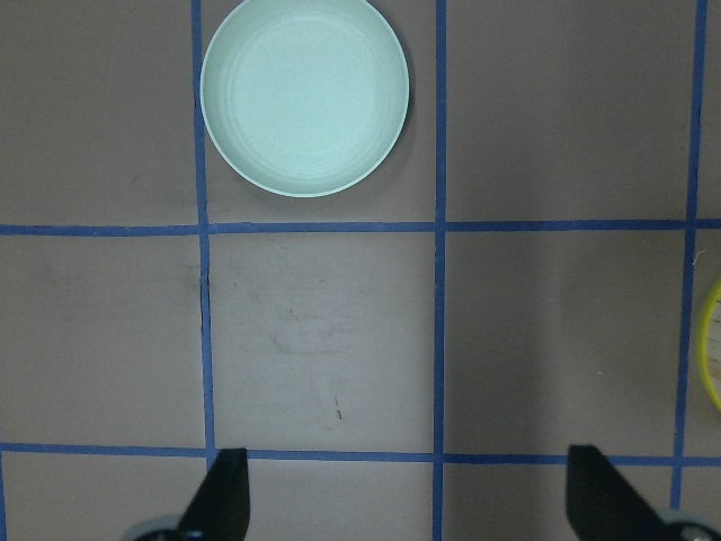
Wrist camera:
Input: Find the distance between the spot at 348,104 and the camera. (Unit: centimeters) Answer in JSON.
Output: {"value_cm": 51.1}
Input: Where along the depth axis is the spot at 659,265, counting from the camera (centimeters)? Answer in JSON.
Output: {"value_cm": 51.0}
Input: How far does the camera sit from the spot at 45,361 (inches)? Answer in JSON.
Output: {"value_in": 21.9}
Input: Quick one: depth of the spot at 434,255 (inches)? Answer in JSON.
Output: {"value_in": 20.6}
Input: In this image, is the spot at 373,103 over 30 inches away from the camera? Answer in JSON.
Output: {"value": false}
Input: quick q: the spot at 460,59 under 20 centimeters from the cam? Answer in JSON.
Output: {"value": false}
